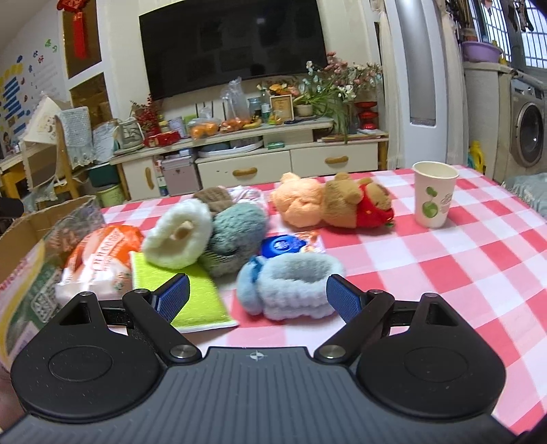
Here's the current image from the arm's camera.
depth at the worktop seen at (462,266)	217 mm
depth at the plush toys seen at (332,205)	316 mm
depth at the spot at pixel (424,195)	279 mm
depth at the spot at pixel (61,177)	1326 mm
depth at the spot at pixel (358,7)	1123 mm
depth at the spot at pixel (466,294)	184 mm
